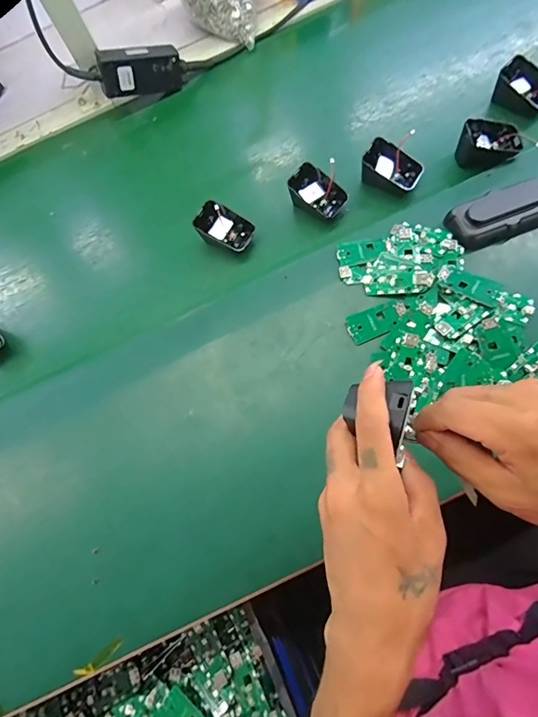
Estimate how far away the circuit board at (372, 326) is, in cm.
43.3
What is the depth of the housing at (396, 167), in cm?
48.6
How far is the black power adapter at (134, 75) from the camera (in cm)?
58.7
